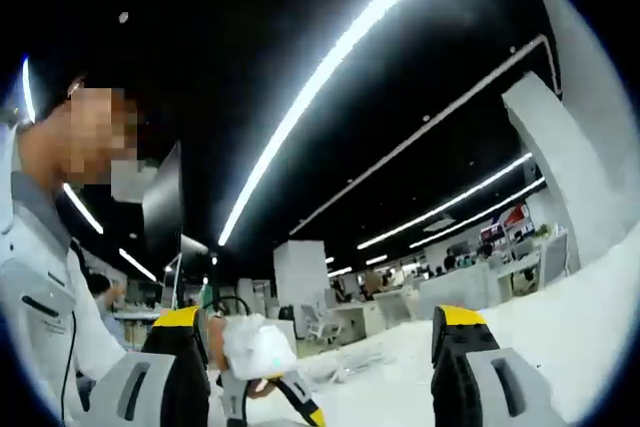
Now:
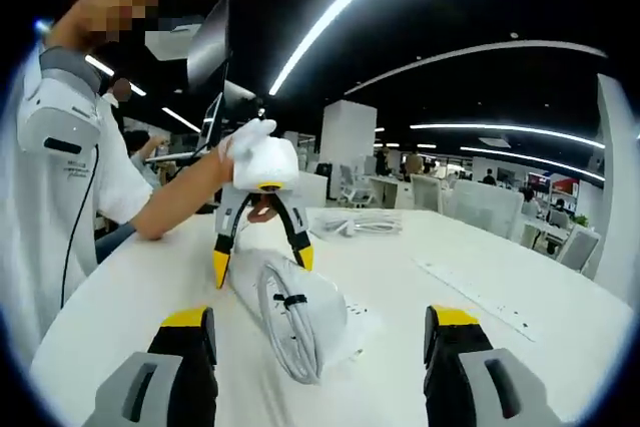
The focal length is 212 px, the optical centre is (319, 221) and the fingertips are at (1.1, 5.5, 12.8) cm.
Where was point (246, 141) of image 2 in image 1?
[242, 340]
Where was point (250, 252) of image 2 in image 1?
[261, 425]
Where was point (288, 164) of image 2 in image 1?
[285, 354]
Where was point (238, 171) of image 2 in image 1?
[239, 367]
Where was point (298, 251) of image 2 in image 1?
[309, 415]
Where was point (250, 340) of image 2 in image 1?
out of view
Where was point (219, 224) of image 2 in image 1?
[227, 408]
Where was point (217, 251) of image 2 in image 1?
out of view
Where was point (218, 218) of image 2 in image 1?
[225, 403]
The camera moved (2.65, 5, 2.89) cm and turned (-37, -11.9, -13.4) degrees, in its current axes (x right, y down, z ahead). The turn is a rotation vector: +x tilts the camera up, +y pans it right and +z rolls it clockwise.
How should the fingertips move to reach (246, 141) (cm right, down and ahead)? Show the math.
In image 1: (242, 340)
Lens distortion: too large to triangulate
Depth ≈ 21.5 cm
Right of the camera ≈ -8.1 cm
Down from the camera ≈ -8.9 cm
From the fingertips = (right, down, depth) - fingertips = (-8.1, -8.9, 21.5) - (1.1, 5.5, 12.8) = (-9.2, -14.4, 8.7) cm
Between the fingers? no
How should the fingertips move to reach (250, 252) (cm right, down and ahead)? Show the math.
In image 1: (261, 425)
Lens distortion: too large to triangulate
Depth ≈ 30.2 cm
Right of the camera ≈ -10.3 cm
Down from the camera ≈ 4.6 cm
From the fingertips = (right, down, depth) - fingertips = (-10.3, 4.6, 30.2) - (1.1, 5.5, 12.8) = (-11.4, -0.9, 17.4) cm
Between the fingers? no
